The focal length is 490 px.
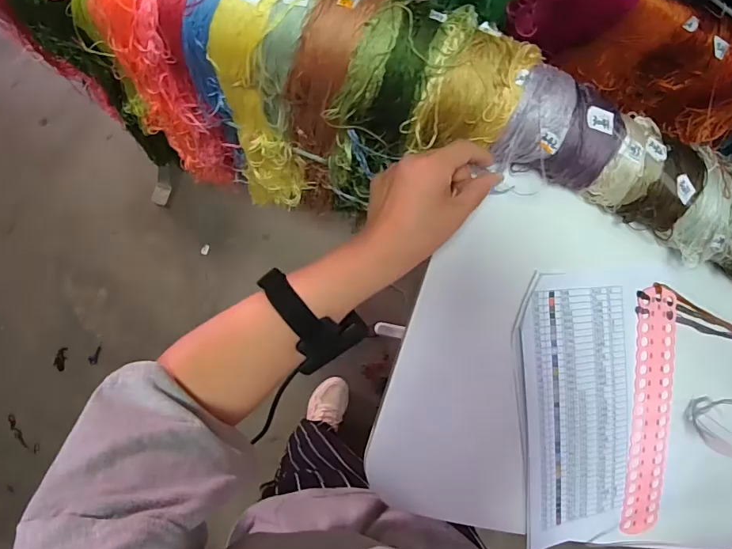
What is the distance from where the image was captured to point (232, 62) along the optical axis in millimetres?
406

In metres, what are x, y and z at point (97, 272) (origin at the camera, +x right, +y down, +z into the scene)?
(-0.762, -0.015, 1.230)

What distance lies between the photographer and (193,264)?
4.154 ft

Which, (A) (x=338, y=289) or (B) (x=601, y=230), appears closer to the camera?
(A) (x=338, y=289)

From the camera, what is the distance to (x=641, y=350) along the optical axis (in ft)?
1.56

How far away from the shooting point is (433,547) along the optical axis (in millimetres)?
412

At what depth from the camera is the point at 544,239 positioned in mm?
464

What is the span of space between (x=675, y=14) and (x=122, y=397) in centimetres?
60.8

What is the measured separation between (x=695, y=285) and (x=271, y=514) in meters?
0.56

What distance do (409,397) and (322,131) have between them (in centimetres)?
29.7

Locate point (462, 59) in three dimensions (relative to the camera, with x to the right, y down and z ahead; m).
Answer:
(0.076, -0.182, 0.376)

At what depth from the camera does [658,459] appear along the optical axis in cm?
47.2

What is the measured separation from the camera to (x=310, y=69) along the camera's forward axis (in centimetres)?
39.3

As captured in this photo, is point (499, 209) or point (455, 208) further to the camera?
point (499, 209)

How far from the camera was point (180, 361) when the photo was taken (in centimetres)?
33.7

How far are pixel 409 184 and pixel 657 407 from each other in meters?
0.39

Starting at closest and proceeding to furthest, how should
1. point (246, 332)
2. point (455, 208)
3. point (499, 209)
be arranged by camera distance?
point (246, 332)
point (455, 208)
point (499, 209)

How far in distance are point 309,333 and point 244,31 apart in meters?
0.26

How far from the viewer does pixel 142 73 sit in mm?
449

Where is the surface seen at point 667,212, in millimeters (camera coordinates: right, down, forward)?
(300, -67, 421)

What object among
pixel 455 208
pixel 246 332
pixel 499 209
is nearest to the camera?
pixel 246 332

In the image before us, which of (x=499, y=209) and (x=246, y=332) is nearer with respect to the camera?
(x=246, y=332)

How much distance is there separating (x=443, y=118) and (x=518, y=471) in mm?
346
